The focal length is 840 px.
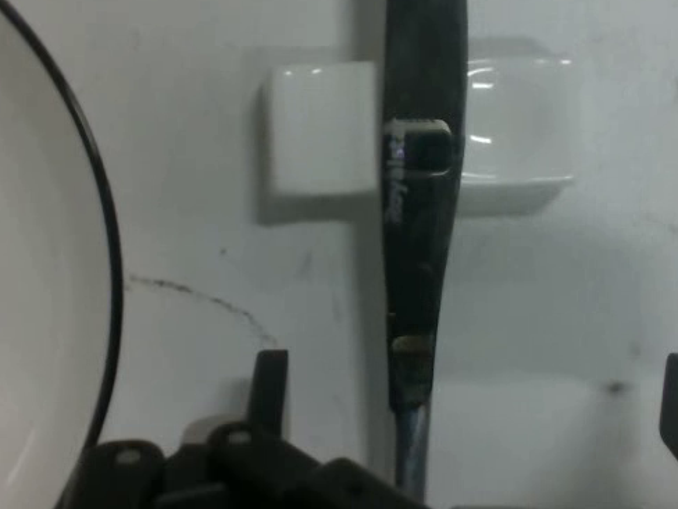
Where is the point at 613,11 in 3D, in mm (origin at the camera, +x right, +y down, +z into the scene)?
(67, -59, 204)

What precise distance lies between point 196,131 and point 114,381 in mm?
61

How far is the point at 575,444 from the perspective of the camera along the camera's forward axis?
0.206 metres

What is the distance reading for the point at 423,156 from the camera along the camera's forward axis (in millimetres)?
182

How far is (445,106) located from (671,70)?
0.065m

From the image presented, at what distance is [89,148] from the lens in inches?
7.51

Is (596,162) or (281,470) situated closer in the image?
(281,470)

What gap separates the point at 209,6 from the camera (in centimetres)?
20.0

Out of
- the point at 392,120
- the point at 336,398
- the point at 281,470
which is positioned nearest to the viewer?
the point at 281,470

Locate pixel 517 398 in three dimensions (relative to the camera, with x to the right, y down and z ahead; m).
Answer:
(0.043, 0.035, 0.205)

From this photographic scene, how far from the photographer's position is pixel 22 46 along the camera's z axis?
18.9cm

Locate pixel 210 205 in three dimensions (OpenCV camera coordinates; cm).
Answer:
(-3.1, -1.2, 20.1)

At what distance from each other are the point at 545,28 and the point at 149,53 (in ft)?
0.314

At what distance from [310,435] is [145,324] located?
0.156 feet

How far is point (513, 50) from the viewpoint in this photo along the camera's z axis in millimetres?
202

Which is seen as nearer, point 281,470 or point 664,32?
point 281,470

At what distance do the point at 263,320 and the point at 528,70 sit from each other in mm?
85

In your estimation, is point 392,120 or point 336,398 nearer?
point 392,120

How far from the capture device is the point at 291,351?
0.664 ft

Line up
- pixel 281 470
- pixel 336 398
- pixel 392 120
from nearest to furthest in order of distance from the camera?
1. pixel 281 470
2. pixel 392 120
3. pixel 336 398

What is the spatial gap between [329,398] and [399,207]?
51mm

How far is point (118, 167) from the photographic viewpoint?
0.200 m

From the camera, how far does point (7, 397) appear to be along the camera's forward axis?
0.195 meters
